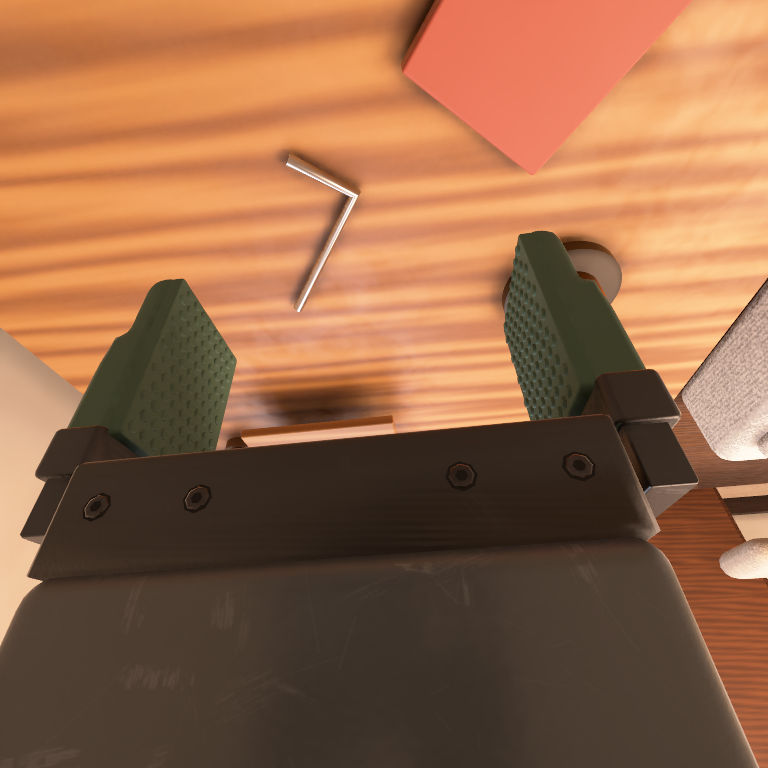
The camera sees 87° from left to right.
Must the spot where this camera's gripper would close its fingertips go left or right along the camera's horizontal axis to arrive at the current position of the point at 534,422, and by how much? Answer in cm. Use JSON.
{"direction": "right", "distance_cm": 3.3}

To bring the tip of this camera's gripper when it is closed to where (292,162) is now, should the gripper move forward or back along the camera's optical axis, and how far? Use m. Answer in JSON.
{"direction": "forward", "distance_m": 0.113}

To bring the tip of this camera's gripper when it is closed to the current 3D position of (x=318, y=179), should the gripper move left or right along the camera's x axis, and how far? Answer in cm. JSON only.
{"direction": "left", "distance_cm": 3.2}

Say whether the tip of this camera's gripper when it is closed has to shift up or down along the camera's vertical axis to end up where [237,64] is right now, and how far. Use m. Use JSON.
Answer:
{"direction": "up", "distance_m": 0.141}

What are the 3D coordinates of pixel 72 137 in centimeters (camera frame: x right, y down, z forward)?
(-18.0, -14.3, 23.4)

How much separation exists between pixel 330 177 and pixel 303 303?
10.5cm

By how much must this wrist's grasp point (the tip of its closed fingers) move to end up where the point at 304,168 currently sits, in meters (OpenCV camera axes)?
(-0.040, -0.106, 0.116)

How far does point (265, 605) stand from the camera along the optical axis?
0.180ft

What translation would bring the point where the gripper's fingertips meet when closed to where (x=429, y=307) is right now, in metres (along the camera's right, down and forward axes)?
(0.048, -0.041, 0.219)

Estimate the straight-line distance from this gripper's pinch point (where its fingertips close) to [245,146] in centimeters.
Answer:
17.8

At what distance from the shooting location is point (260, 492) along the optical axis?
6.6 centimetres

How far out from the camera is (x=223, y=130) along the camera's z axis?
0.234 metres

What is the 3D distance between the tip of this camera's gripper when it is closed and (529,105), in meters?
0.177

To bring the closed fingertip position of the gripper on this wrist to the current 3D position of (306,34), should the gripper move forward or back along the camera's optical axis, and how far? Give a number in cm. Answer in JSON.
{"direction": "forward", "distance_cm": 7.3}

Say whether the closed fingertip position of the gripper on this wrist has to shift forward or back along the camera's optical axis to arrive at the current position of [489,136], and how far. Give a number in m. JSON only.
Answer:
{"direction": "forward", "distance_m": 0.102}

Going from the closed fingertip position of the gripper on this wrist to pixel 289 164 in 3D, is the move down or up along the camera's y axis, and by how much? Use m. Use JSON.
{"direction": "up", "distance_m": 0.107}

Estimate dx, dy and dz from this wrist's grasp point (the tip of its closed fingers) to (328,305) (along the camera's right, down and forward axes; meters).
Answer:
(-0.038, -0.041, 0.213)

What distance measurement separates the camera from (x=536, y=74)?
20.8cm
